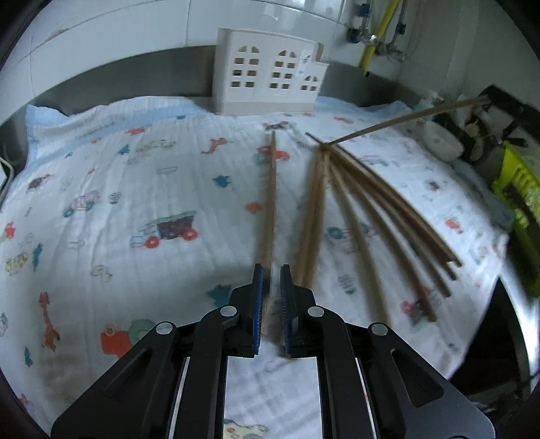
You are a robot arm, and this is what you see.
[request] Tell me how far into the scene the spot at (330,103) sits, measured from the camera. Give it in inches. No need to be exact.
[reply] Around 17 in.
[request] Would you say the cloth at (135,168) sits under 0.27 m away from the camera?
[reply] Yep.
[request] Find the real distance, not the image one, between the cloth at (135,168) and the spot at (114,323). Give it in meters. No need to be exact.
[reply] Around 0.16 m.
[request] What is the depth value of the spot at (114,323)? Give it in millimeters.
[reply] Around 91 mm.
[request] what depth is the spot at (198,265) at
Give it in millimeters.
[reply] Around 132 mm.
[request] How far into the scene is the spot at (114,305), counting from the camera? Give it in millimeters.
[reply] Around 98 mm.
